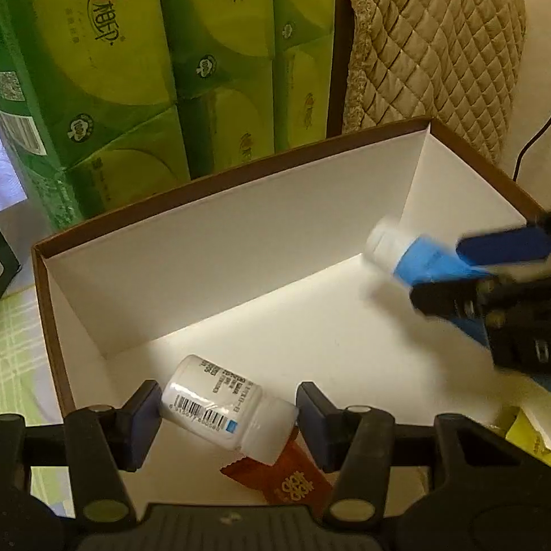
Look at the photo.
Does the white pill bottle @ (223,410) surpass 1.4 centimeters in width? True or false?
True

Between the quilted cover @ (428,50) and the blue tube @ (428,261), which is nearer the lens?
blue tube

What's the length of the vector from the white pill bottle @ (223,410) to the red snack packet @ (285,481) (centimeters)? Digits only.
9.3

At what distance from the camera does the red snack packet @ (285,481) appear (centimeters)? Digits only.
20.2

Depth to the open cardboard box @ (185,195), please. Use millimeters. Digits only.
198

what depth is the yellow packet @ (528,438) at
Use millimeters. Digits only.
206

